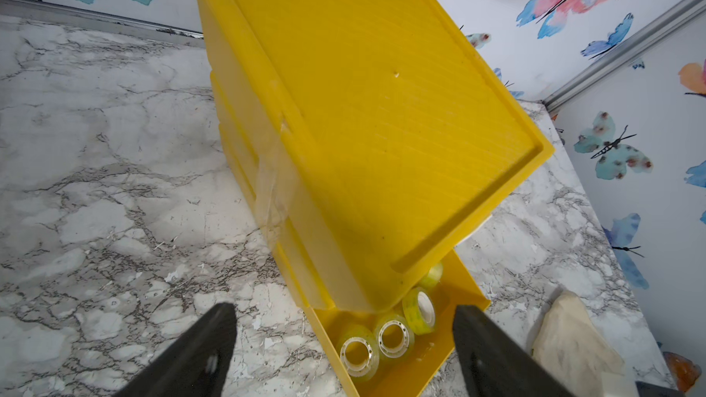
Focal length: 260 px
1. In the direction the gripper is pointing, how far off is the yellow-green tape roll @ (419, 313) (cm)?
13.5
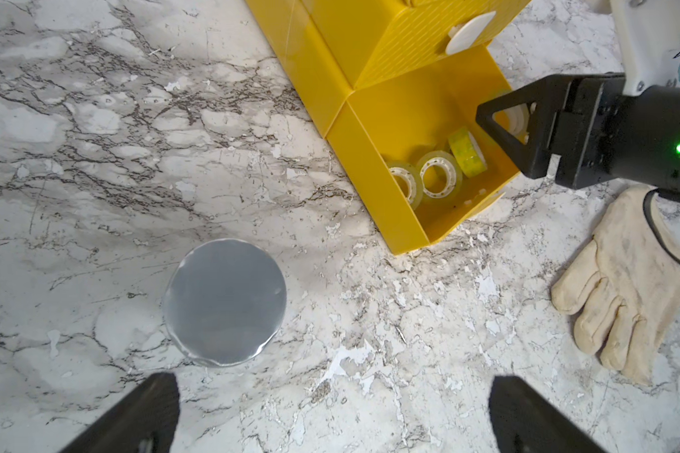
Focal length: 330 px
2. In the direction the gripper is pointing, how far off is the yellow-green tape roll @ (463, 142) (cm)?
23.7
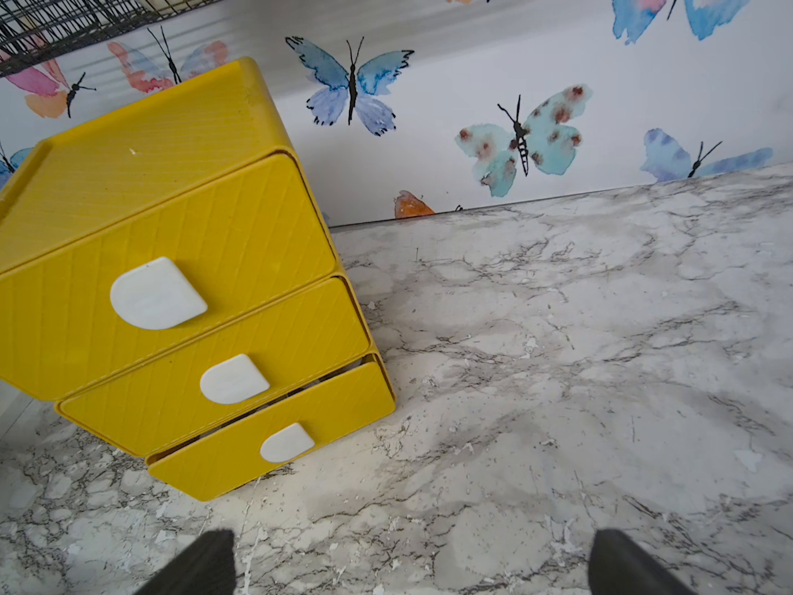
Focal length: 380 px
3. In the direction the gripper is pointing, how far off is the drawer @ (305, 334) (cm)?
16.4
